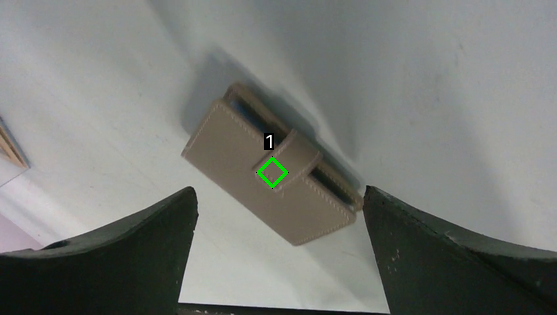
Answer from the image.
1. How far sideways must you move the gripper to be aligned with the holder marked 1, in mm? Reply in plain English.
4 millimetres left, roughly.
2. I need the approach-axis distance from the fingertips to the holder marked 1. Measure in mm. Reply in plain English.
Around 14 millimetres forward.
